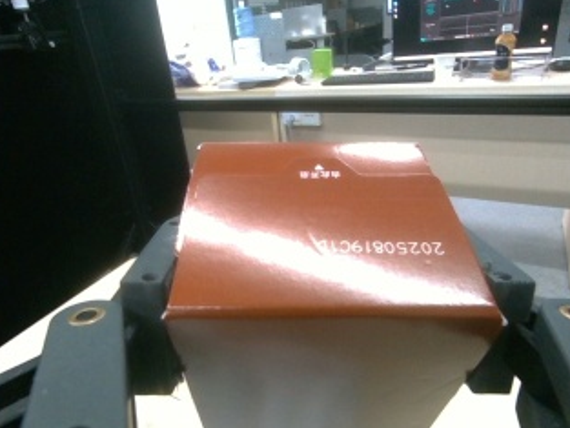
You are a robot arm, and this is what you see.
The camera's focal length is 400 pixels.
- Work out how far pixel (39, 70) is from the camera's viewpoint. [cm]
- 124.7 cm
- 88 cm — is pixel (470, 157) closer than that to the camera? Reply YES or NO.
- NO
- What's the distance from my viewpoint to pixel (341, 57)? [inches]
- 84.1 in
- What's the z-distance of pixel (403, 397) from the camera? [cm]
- 8.4 cm
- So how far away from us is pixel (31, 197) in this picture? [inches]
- 50.3 in
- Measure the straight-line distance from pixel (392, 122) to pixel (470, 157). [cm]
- 29.9 cm
